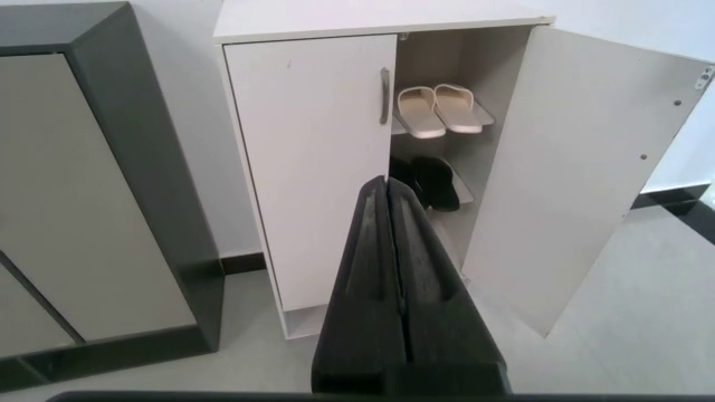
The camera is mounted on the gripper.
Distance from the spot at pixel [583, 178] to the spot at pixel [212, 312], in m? ~0.842 metres
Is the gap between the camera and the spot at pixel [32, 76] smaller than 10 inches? no
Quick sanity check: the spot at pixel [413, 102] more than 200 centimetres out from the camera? no
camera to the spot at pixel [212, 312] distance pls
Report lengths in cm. It's roughly 92.6 centimetres from the lens.
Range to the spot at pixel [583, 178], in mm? About 565 millimetres.
